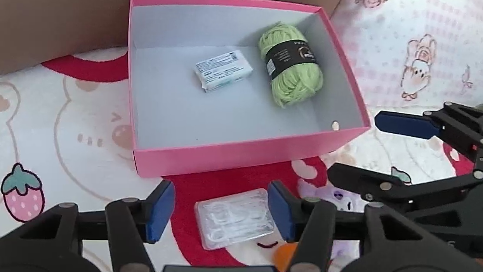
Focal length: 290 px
Question: In image coordinates, must the white packet move up or down to reach the pink box @ (x=247, y=151)?
Answer: Down.

Question: The white packet wider than 10 centimetres? (yes/no)
Answer: No.

